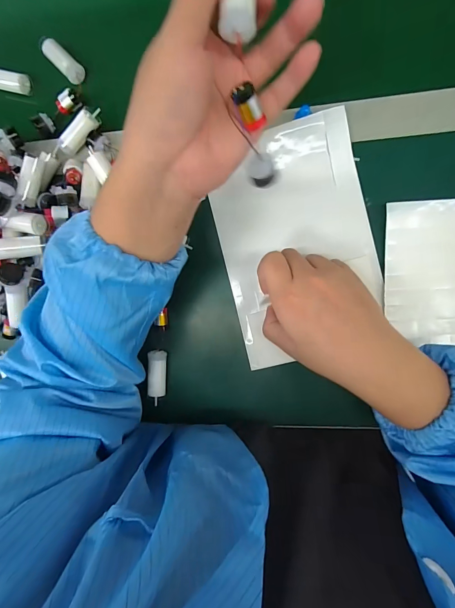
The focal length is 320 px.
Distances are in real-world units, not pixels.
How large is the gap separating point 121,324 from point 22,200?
192 millimetres

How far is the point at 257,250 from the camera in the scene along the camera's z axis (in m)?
0.338

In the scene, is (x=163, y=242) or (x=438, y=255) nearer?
(x=163, y=242)

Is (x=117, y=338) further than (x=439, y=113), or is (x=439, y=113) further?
(x=439, y=113)

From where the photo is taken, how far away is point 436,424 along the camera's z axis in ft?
0.803

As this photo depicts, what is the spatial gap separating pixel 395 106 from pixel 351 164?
7.2cm

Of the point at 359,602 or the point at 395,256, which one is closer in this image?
the point at 359,602

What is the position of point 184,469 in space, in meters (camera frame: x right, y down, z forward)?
(-0.031, 0.122, 0.237)

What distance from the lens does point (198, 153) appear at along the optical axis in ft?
0.661

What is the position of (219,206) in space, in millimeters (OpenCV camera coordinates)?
(-8, -102, 338)

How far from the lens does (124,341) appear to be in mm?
269

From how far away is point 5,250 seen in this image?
1.047ft

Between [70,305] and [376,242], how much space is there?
288 mm

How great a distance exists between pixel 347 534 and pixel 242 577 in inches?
3.47

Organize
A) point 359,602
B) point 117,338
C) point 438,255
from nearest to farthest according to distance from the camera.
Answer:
1. point 359,602
2. point 117,338
3. point 438,255

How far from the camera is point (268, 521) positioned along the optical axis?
0.669 feet

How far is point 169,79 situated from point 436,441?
305mm

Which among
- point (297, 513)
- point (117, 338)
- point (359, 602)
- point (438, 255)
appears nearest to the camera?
point (359, 602)

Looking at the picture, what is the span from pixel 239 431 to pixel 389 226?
25.2 centimetres

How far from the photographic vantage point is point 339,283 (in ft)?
0.880

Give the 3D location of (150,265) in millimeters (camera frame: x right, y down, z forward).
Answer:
(-56, -28, 232)

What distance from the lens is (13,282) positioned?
1.091ft

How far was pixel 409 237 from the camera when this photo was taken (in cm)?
31.5
